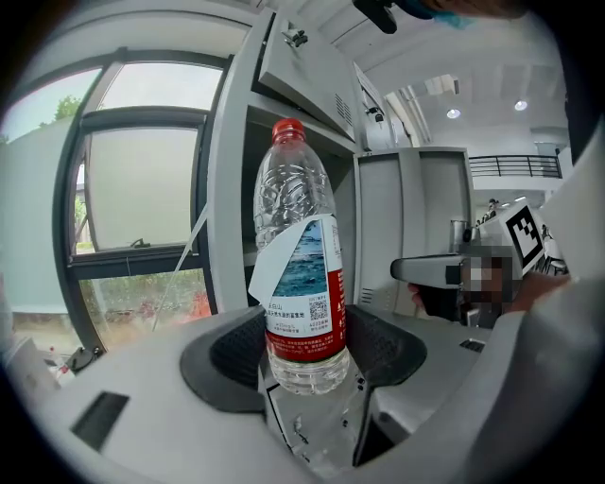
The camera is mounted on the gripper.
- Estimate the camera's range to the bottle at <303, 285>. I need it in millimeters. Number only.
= 73
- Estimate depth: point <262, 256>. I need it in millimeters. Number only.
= 82
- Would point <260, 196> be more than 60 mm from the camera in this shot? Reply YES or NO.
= YES.
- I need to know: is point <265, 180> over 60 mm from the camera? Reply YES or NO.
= YES.
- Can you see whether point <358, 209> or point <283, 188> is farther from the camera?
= point <358, 209>
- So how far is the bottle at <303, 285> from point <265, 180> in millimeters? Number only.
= 69
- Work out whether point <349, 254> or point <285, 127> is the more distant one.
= point <349, 254>
